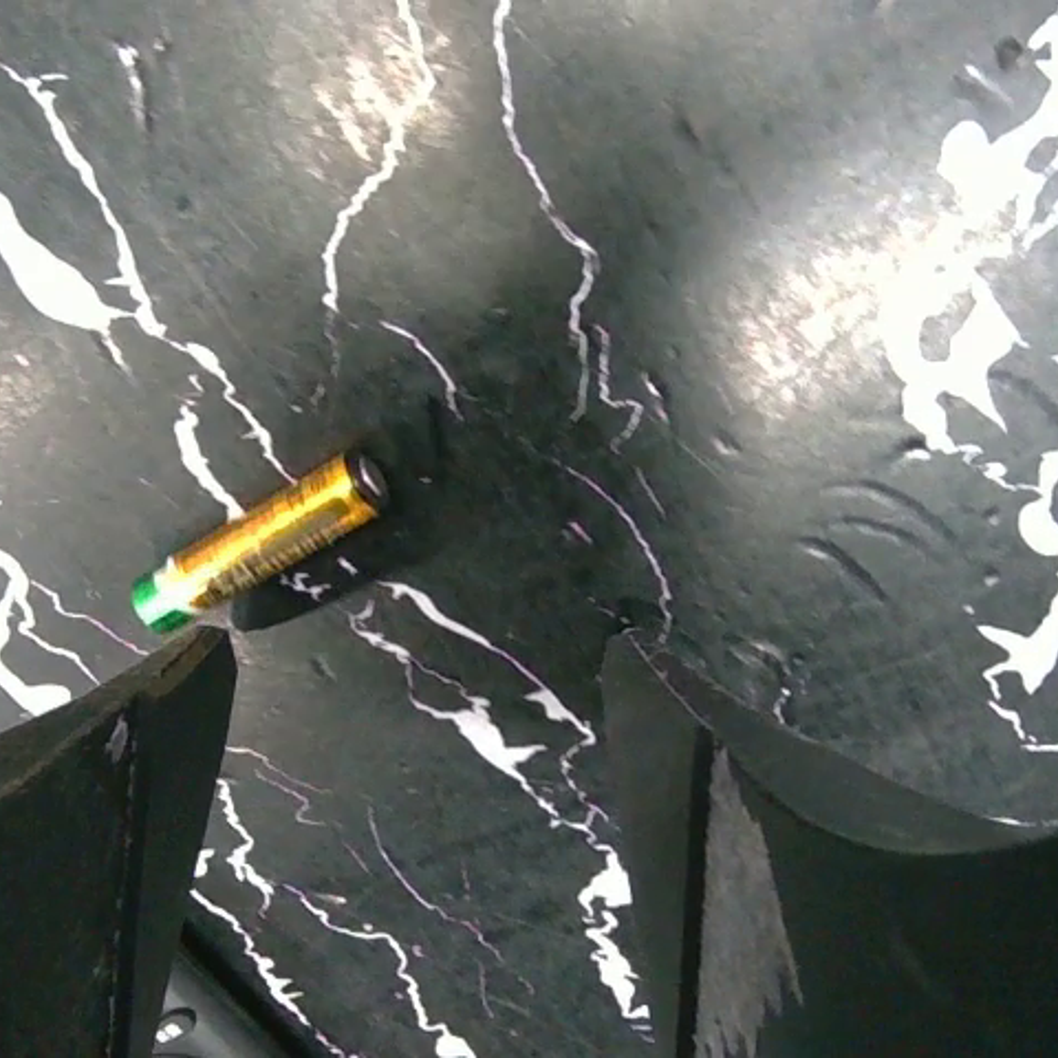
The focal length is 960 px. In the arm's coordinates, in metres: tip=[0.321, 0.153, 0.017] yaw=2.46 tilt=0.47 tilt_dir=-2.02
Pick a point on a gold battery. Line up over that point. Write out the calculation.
Gold battery: pixel (307, 516)
Where the gripper would land: (417, 634)
Gap right in the image ≈ -0.015 m
Gap up in the image ≈ 0.023 m
Image right, in the arm's axes = (cos(yaw), sin(yaw)) = (cos(2.46), sin(2.46)) = (-0.777, 0.630)
Image up, in the arm's axes = (-sin(yaw), cos(yaw)) = (-0.630, -0.777)
Move = gap right × image right + gap up × image up = -0.015 × (-0.777, 0.630) + 0.023 × (-0.630, -0.777) = (-0.003, -0.027) m
Goal = tip + move = (0.321, 0.153) + (-0.003, -0.027) = (0.318, 0.126) m
Length of the move = √((-0.003)² + (-0.027)²) = 0.027 m
Lined up already (within 0.02 m)? 0.027 ≥ 0.02, so no
